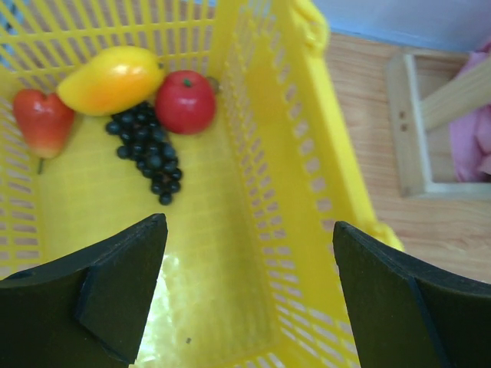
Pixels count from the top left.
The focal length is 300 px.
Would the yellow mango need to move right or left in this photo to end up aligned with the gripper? right
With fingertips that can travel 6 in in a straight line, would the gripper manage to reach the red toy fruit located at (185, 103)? no
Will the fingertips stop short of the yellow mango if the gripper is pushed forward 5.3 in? yes
